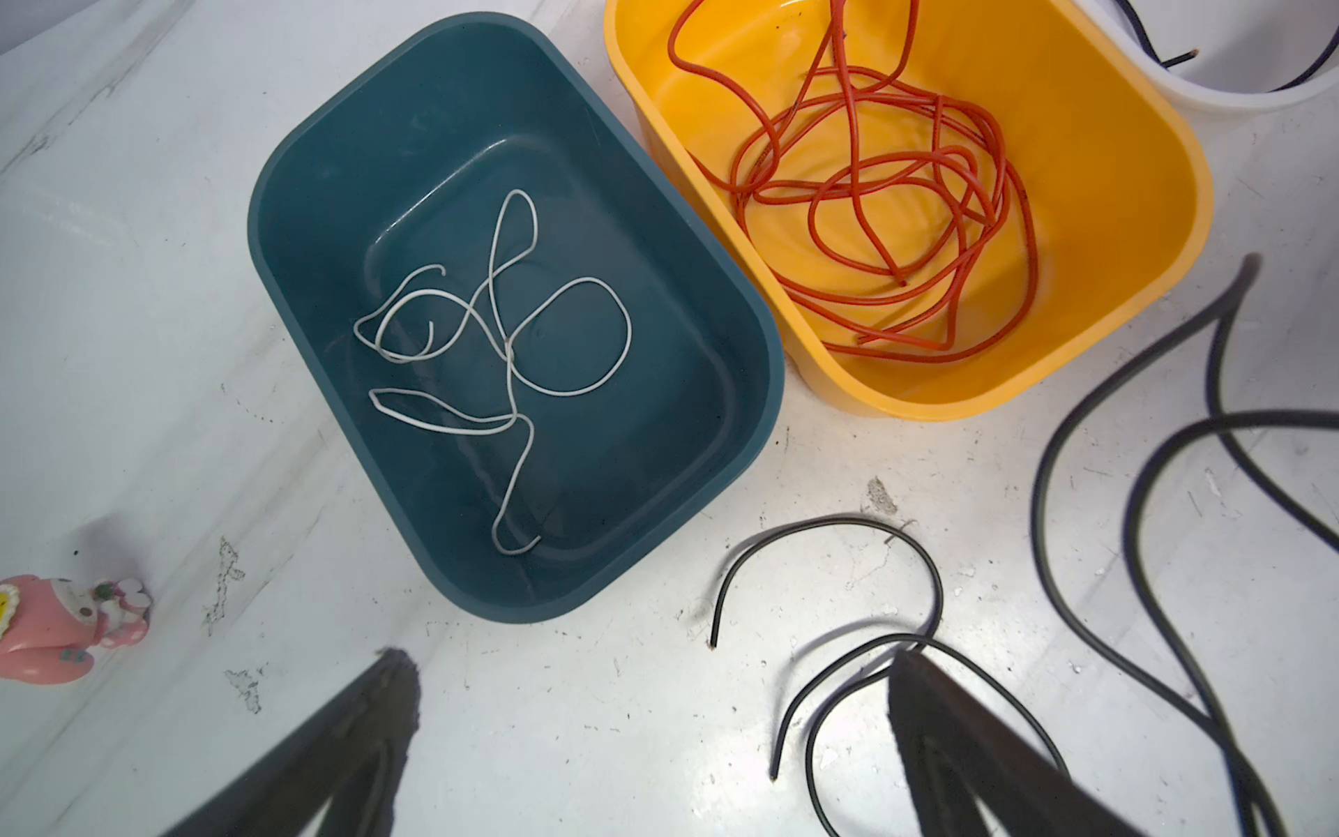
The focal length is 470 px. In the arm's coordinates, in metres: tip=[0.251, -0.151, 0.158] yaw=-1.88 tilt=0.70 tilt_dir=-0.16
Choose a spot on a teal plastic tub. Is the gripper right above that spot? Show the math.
Teal plastic tub: pixel (471, 117)
Where the gripper would land: (687, 593)
Gap right in the picture ≈ -0.112 m
Gap up in the picture ≈ 0.234 m
Picture right, in the arm's axes = (cos(yaw), sin(yaw)) = (cos(-1.88), sin(-1.88)) = (-0.304, -0.953)
Picture up, in the arm's axes = (-sin(yaw), cos(yaw)) = (0.953, -0.304)
Move = gap right × picture right + gap up × picture up = -0.112 × (-0.304, -0.953) + 0.234 × (0.953, -0.304) = (0.257, 0.036) m
Target = tip + move = (0.251, -0.151) + (0.257, 0.036) = (0.508, -0.115) m
Length of the move = √(0.257² + 0.036²) = 0.260 m
Lined up (within 0.02 m)? 0.260 ≥ 0.02, so no
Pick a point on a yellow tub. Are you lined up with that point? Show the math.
Yellow tub: pixel (1104, 149)
Where the gripper would land: (687, 593)
Gap right in the picture ≈ 0.182 m
Gap up in the picture ≈ 0.174 m
Picture right, in the arm's axes = (cos(yaw), sin(yaw)) = (cos(-1.88), sin(-1.88)) = (-0.304, -0.953)
Picture up, in the arm's axes = (-sin(yaw), cos(yaw)) = (0.953, -0.304)
Move = gap right × picture right + gap up × picture up = 0.182 × (-0.304, -0.953) + 0.174 × (0.953, -0.304) = (0.110, -0.226) m
Target = tip + move = (0.251, -0.151) + (0.110, -0.226) = (0.361, -0.377) m
Length of the move = √(0.110² + (-0.226)²) = 0.251 m
Lined up (within 0.02 m)? 0.251 ≥ 0.02, so no
